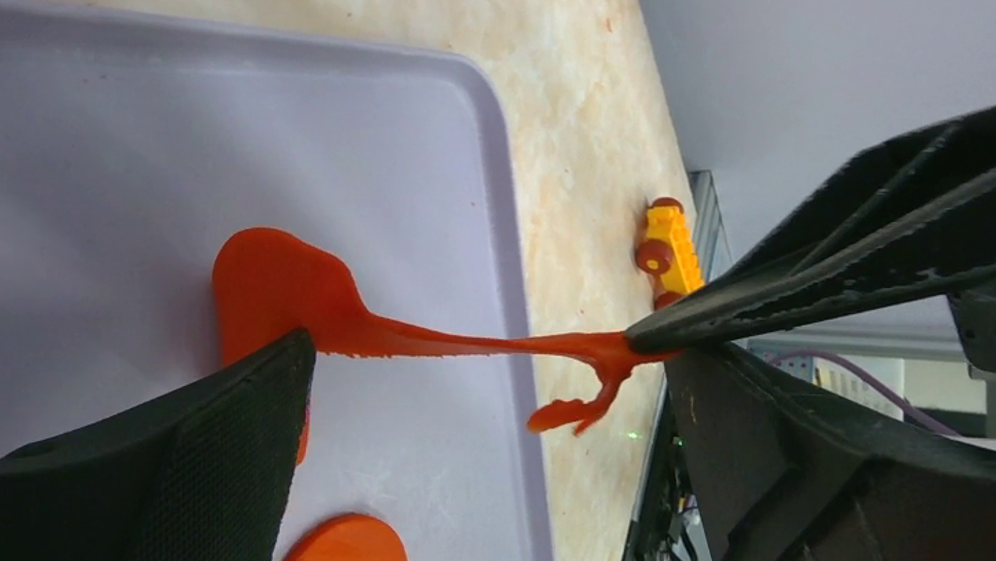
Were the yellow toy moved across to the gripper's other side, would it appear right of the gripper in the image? no
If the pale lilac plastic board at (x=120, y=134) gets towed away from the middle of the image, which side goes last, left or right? right
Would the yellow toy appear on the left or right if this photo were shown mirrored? left
